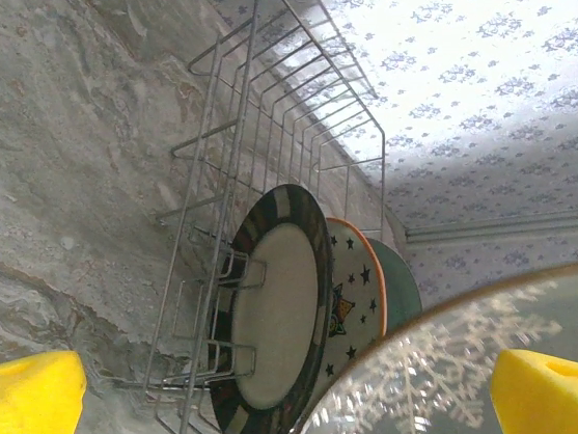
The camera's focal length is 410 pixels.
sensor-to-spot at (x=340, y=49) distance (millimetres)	577
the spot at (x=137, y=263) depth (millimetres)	379
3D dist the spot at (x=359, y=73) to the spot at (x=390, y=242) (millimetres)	420
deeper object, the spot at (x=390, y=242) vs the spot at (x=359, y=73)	spot at (x=390, y=242)
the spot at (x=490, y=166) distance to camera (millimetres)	772
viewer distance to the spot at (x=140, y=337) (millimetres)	372
